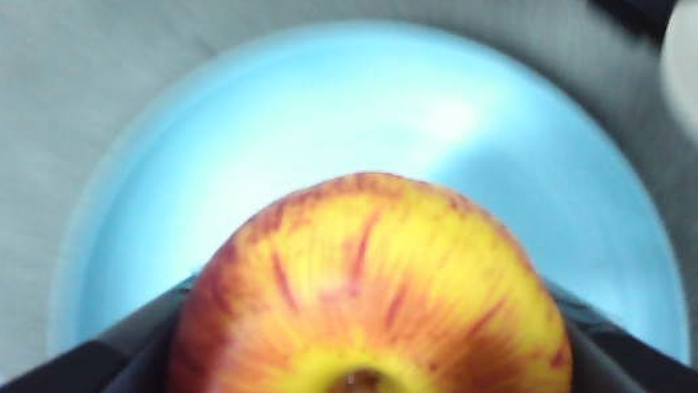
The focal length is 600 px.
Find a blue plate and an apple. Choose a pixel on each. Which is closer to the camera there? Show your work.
Blue plate: at (300, 106), depth ≈ 22.1 cm
Apple: at (372, 308), depth ≈ 8.2 cm
Compare the depths: 8.2 < 22.1
Closer: apple
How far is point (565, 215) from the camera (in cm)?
20.4
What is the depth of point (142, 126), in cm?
23.7
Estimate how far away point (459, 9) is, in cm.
22.5
